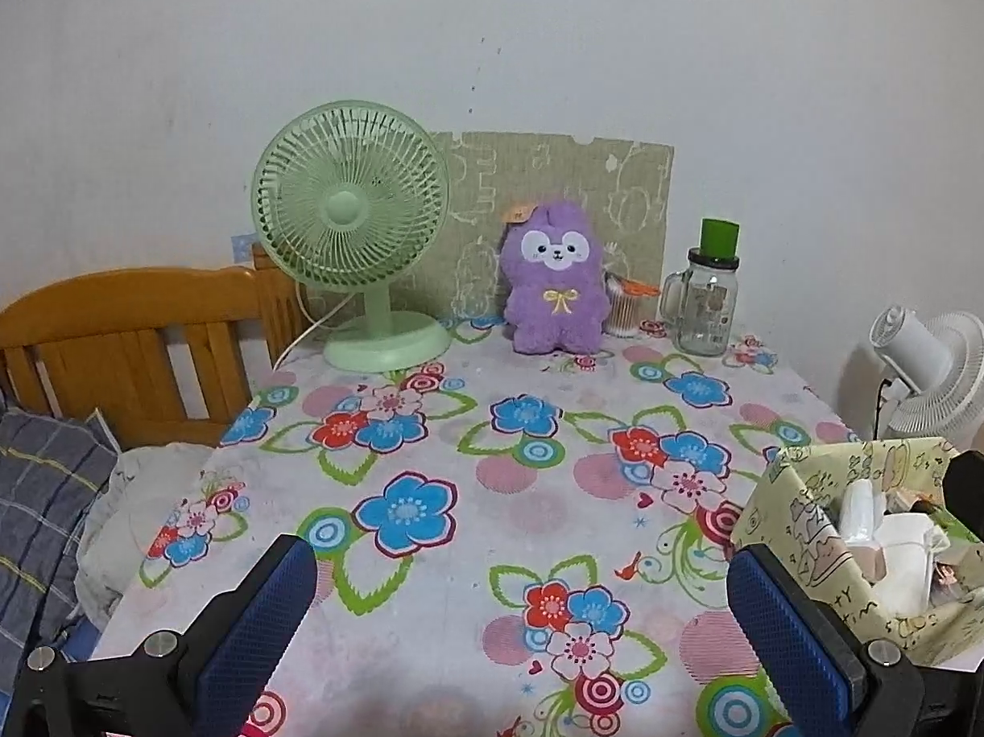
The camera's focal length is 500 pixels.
<question>If I crop a thin strip at a time from the left side, which of the green desk fan or the purple plush toy stays in the picture longer?
A. the purple plush toy B. the green desk fan</question>
<answer>A</answer>
<question>For someone behind the camera facing the same way, is the wooden bed headboard at pixel (95, 327) on their right-hand side?
A. yes B. no</question>
<answer>B</answer>
<question>If a robot mixed up left and right and fetched what it thought was the left one of the green desk fan and the purple plush toy in this image, which would it bring, the purple plush toy or the green desk fan?
A. the purple plush toy B. the green desk fan</question>
<answer>A</answer>
